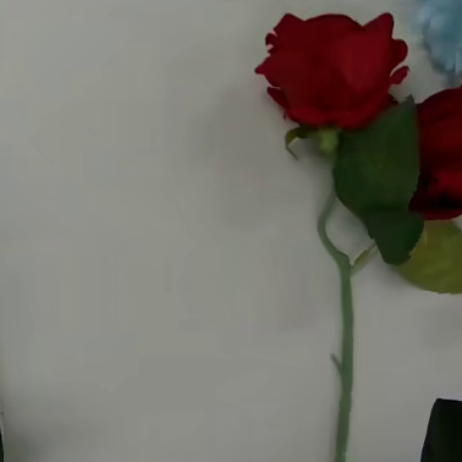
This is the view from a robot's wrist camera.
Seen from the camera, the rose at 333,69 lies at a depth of 251 millimetres.
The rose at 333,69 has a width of 60 millimetres.
